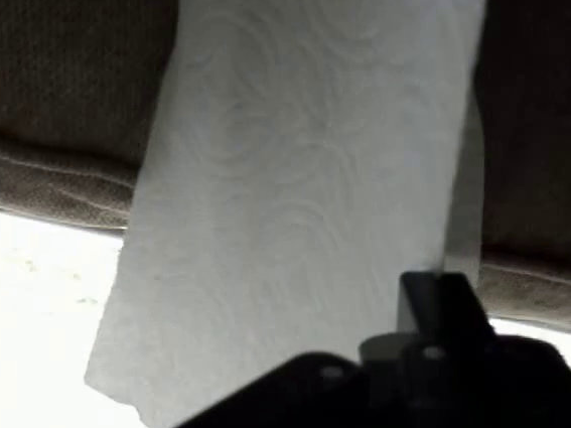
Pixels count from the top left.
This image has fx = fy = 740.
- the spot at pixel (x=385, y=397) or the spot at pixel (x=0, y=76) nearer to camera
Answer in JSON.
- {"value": "spot at pixel (x=385, y=397)"}
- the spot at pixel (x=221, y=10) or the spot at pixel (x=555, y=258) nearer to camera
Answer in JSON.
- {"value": "spot at pixel (x=221, y=10)"}
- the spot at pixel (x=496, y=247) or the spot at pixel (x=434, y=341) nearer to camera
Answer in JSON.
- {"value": "spot at pixel (x=434, y=341)"}
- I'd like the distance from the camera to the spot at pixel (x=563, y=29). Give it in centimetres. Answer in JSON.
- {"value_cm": 32}
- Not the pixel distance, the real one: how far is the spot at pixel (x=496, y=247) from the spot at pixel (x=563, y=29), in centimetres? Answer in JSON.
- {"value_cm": 10}
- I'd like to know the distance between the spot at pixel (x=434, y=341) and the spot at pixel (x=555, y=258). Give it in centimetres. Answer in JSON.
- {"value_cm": 26}
